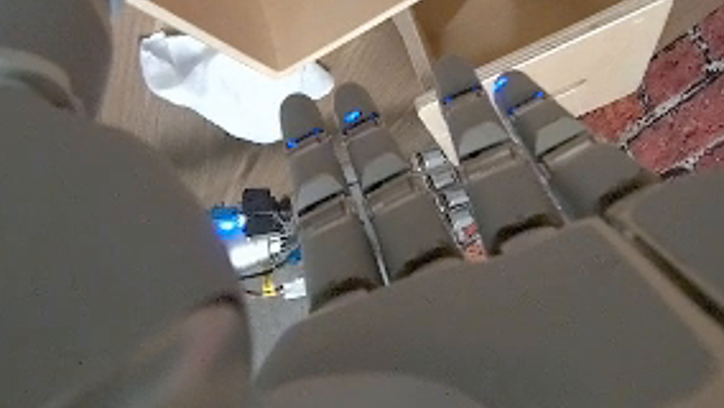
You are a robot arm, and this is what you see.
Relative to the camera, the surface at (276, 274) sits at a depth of 46 cm.
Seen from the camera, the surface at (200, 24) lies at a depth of 23 cm.
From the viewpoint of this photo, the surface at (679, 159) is 71 cm away.
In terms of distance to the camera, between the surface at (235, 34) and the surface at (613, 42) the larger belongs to the surface at (613, 42).
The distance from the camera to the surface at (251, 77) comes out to 39 cm.
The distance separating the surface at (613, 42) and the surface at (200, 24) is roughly 23 cm.
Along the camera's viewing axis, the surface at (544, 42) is 30 cm out.
